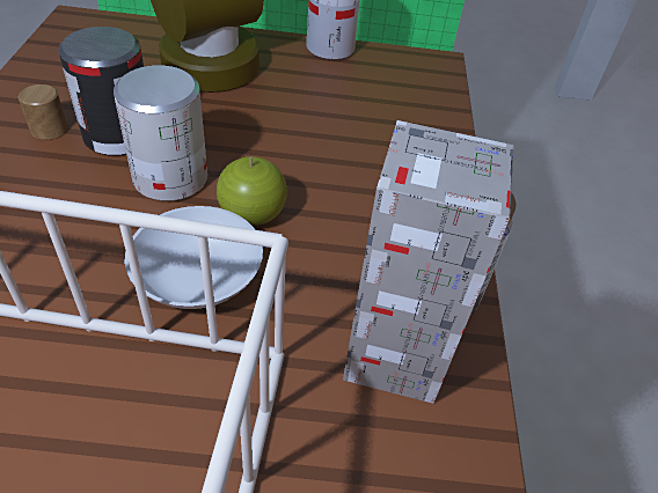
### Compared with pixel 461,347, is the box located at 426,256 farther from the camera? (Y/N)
N

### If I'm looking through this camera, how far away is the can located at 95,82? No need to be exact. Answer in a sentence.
The can located at 95,82 sits 56 cm from the camera.

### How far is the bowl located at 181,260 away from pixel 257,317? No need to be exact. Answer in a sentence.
From the bowl located at 181,260 to pixel 257,317 it is 22 cm.

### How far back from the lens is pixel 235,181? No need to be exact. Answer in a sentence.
Along the camera's viewing axis, pixel 235,181 is 53 cm out.

